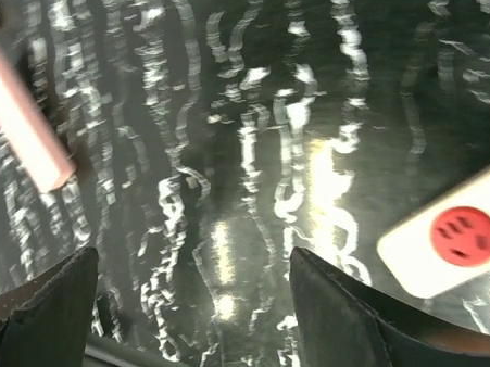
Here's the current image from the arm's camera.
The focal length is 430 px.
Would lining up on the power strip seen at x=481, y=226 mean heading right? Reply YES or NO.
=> YES
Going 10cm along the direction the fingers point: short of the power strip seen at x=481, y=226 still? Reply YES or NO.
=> NO
